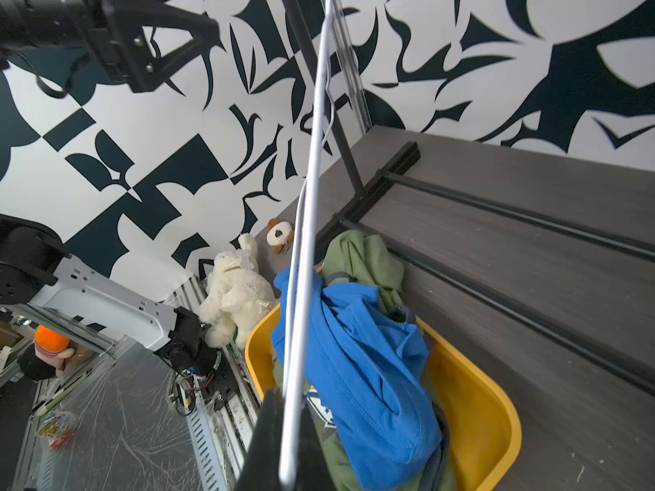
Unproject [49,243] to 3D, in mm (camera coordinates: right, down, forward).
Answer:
(-397, -3, 348)

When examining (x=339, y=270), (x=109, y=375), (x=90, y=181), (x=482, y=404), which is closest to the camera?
(x=482, y=404)

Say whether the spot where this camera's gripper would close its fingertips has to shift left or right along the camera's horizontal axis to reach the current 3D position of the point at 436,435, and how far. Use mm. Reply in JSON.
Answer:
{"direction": "right", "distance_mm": 108}

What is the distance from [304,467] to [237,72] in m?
0.782

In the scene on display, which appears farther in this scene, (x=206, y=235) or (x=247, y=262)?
(x=206, y=235)

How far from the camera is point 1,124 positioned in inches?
17.54

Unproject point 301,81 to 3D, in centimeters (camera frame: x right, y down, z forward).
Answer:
(-7.8, -42.8, 76.9)

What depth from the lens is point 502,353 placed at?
1.333 ft

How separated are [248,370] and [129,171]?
0.508 meters

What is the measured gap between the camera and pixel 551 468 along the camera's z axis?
1.067 feet

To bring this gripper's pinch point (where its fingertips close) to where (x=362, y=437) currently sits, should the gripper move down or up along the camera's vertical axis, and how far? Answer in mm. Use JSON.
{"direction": "down", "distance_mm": 127}

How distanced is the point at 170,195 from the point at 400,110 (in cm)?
66.7

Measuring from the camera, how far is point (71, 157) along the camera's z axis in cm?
52.4

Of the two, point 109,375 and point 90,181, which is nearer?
point 90,181

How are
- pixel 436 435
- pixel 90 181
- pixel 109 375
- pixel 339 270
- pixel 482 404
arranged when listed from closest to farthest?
pixel 436 435
pixel 482 404
pixel 339 270
pixel 90 181
pixel 109 375

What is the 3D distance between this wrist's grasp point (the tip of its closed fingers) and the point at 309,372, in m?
0.260

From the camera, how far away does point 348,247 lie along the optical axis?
45.1cm

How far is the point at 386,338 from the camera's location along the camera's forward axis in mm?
333

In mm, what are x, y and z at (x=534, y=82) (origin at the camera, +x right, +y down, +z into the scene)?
(369, -274, 549)

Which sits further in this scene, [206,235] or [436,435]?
[206,235]

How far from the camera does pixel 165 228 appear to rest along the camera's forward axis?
0.696 metres

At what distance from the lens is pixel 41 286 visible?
32.3cm

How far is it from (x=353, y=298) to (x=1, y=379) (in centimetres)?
126.8

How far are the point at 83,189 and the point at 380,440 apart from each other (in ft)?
2.375

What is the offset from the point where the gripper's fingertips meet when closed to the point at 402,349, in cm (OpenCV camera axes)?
(9.0, 5.5, 21.7)

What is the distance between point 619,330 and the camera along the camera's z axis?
0.380 meters

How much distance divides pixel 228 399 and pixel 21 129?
628 millimetres
